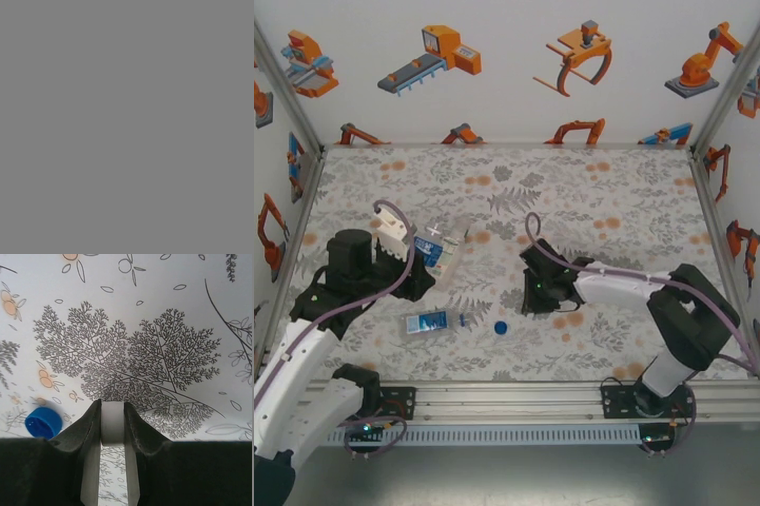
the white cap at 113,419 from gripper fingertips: 20 millimetres.
